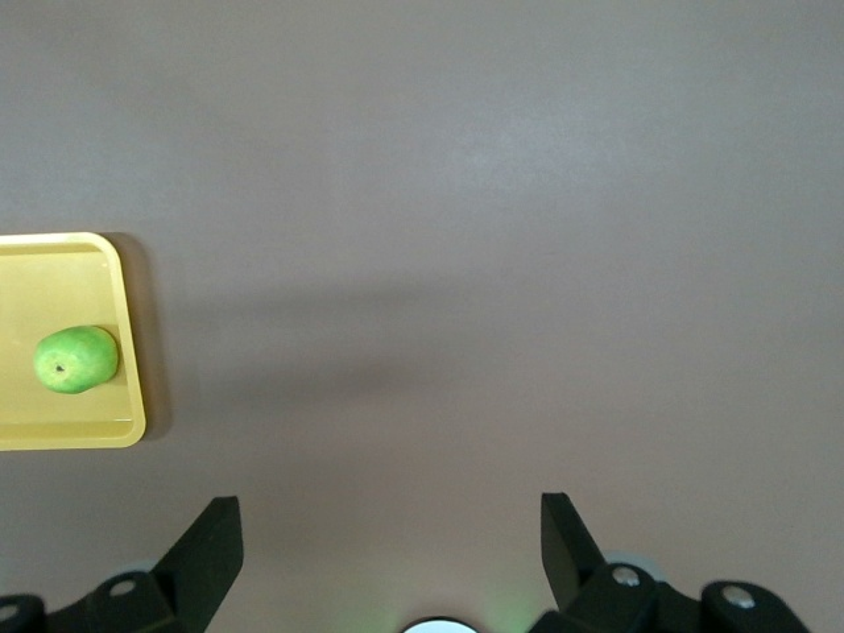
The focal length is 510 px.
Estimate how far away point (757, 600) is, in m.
0.093
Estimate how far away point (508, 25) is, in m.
0.535
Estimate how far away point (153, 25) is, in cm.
55.2
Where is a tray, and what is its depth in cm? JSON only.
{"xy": [60, 277], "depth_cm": 61.2}
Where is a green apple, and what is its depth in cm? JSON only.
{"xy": [77, 356], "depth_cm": 55.9}
